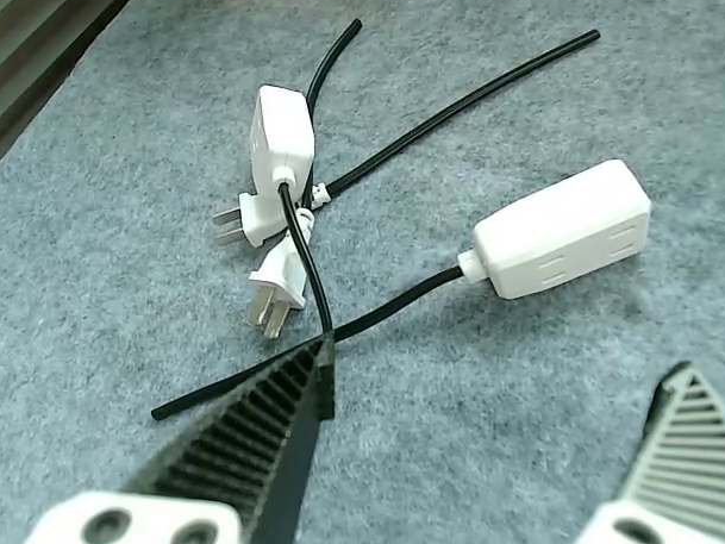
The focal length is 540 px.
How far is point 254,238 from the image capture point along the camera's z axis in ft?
0.70

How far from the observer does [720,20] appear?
209mm

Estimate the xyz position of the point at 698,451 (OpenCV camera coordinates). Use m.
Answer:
(0.049, 0.026, 0.081)

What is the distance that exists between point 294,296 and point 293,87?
0.395 ft

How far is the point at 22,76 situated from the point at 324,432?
0.981 feet

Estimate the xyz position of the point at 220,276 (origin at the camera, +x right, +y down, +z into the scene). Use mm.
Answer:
(-58, 2, 220)

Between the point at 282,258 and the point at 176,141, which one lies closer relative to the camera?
the point at 282,258

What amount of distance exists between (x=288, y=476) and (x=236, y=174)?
17.4 cm

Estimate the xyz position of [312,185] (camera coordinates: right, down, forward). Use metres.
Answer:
(-0.021, -0.037, 0.227)

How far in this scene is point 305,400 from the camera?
11.0 centimetres

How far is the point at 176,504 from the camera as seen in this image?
0.08 meters

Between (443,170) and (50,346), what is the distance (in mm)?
182

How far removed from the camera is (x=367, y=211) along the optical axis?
8.39 inches

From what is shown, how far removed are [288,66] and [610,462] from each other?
0.724ft

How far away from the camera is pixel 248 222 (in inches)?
8.37

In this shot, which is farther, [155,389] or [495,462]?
[155,389]

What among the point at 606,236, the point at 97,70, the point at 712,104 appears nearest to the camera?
the point at 606,236

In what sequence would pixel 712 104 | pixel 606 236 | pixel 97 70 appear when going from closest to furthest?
pixel 606 236, pixel 712 104, pixel 97 70

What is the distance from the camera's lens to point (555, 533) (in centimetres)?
14.6

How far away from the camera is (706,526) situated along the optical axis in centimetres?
7.0

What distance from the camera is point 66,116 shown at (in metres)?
0.30

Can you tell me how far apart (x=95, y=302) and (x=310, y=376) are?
161mm

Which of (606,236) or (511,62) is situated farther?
(511,62)
